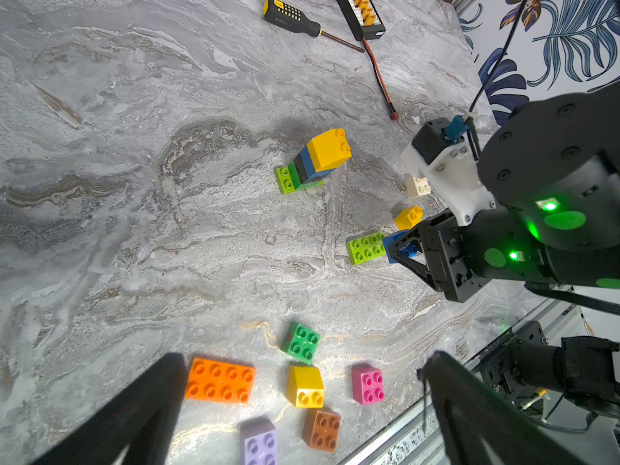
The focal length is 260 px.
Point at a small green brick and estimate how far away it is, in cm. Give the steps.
Position in the image: (302, 341)
Opposite edges: (287, 336), (316, 349)
Span in the image = sqrt((316 - 287)**2 + (349 - 336)**2) = 32 px
True span ~ 3.6 cm
Depth = focal length * true span / span in the image = 260 * 3.6 / 32 = 29.2 cm
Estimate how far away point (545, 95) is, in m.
0.607
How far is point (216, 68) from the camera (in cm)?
33.6
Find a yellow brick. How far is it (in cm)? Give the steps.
Position in the image: (330, 150)
Opposite edges: (311, 156), (347, 144)
Span in the image = sqrt((347 - 311)**2 + (156 - 144)**2) = 38 px
True span ~ 4.1 cm
Depth = focal length * true span / span in the image = 260 * 4.1 / 38 = 28.1 cm
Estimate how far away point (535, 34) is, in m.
0.605
